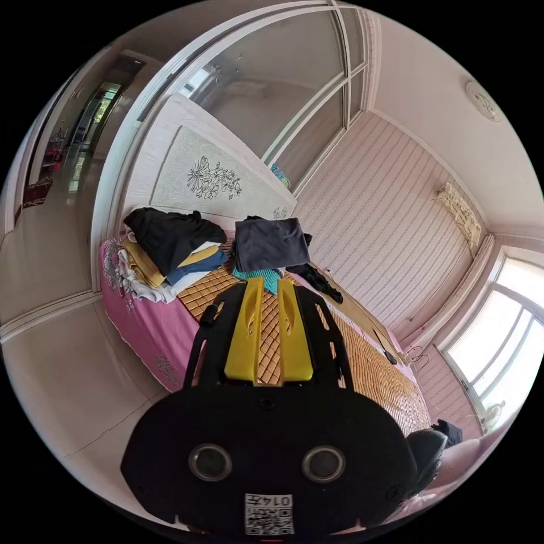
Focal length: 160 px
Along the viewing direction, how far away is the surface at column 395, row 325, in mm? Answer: Roughly 2037 millimeters.
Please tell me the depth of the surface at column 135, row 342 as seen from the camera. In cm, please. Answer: Roughly 39.7 centimeters.
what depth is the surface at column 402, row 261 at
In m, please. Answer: Roughly 1.837 meters.
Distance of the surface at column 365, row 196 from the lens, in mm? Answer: Roughly 1813 millimeters.
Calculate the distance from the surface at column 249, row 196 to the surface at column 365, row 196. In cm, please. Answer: Roughly 169.1 centimeters.
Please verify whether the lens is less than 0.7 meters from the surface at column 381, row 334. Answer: No.
